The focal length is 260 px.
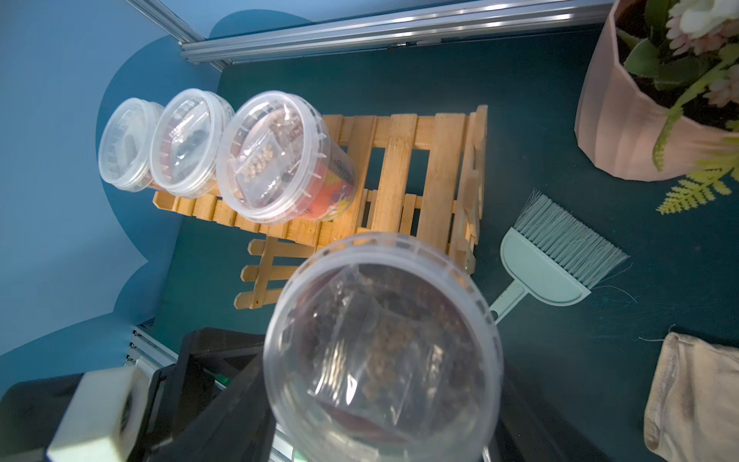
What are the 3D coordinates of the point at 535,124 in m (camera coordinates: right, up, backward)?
(0.261, 0.135, -0.408)

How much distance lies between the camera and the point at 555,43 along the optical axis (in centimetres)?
41.4

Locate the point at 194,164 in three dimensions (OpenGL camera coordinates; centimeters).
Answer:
(-11.5, 3.2, -16.9)

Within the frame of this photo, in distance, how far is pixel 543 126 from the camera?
15.89 inches

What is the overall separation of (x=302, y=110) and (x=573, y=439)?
0.482 feet

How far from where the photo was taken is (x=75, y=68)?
1.715ft

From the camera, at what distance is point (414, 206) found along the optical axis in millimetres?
179

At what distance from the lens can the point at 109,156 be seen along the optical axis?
0.208 m

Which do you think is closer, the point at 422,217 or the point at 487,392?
the point at 487,392

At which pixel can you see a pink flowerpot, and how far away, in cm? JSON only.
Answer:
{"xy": [639, 120], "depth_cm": 23.3}

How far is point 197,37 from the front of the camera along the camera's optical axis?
0.664 metres

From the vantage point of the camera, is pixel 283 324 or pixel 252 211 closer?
pixel 283 324

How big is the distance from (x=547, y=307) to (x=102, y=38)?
3.157 ft

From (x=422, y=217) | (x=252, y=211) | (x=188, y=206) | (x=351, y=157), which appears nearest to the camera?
(x=252, y=211)

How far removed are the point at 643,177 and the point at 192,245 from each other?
34.92 inches

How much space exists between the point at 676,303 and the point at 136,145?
0.591 metres

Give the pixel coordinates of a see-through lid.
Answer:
(384,351)

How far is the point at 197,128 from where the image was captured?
0.175 m

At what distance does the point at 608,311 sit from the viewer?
1.116 feet
